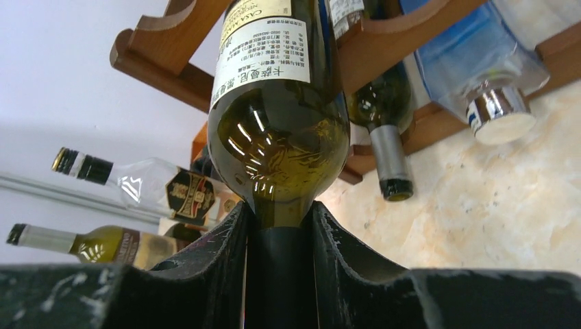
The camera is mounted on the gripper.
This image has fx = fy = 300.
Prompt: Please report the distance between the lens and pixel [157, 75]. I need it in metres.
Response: Roughly 0.214 metres.

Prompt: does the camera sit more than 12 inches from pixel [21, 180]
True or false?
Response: True.

